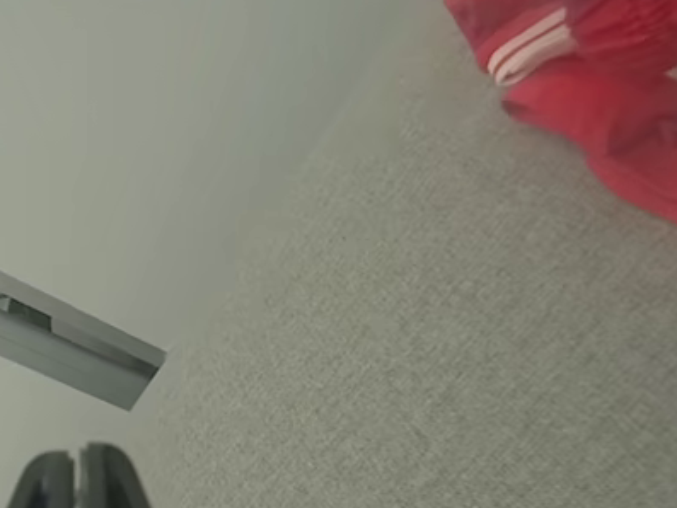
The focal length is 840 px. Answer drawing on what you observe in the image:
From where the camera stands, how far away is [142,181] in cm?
68.1

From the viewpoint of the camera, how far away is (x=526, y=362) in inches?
9.46

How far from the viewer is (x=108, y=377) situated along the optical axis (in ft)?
2.395

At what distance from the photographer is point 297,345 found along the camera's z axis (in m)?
0.344

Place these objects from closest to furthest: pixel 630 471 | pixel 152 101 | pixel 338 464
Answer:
pixel 630 471, pixel 338 464, pixel 152 101

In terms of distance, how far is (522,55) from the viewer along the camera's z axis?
254 mm

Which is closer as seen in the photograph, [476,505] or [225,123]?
[476,505]

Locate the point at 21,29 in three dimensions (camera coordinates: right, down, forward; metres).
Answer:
(-0.228, -0.168, 0.613)

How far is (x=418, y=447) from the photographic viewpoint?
0.251 metres

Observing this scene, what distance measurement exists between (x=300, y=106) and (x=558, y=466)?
52.1 centimetres

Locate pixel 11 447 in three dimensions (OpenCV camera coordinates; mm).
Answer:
(-289, 172, 713)

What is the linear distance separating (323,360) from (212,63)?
15.80 inches

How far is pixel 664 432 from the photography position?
0.656 ft

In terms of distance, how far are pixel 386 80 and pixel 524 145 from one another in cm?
13.7

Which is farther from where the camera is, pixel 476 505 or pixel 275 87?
pixel 275 87

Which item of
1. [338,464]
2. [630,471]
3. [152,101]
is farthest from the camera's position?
[152,101]

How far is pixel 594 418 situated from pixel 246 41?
20.20 inches

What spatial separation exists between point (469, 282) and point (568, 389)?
62 millimetres

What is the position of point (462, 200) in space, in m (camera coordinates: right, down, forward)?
(0.038, -0.016, 0.310)

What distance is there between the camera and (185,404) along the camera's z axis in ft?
1.341

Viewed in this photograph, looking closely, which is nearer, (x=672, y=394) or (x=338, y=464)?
(x=672, y=394)

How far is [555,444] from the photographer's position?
218 mm

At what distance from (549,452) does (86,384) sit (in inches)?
22.64
